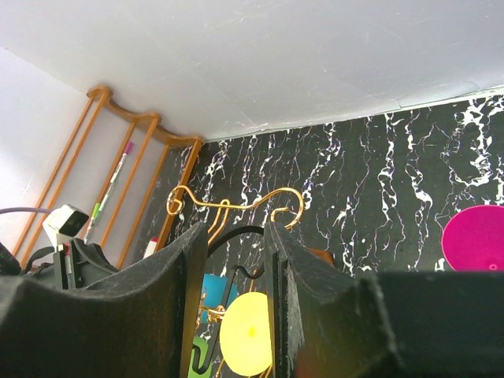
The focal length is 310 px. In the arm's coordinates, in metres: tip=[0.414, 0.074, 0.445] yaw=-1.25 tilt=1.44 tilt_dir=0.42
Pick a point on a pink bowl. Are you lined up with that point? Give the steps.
Pink bowl: pixel (473, 234)
Going straight down, the gripper lands at: (420, 317)
Gap right in the image ~ 0.097 m
Gap up in the image ~ 0.060 m
Image right, in the arm's axes = (cos(yaw), sin(yaw)) = (cos(-1.25), sin(-1.25)) = (0.315, -0.949)
Image up, in the arm's axes = (-sin(yaw), cos(yaw)) = (0.949, 0.315)
Move = gap right * image right + gap up * image up = 0.097 * (0.315, -0.949) + 0.060 * (0.949, 0.315) = (0.087, -0.073) m
Goal = tip + move = (0.414, 0.074) + (0.087, -0.073) = (0.501, 0.001) m
Length of the move = sqrt(0.087**2 + (-0.073)**2) = 0.114 m
Lined up (within 0.02 m)? 0.114 >= 0.02, so no
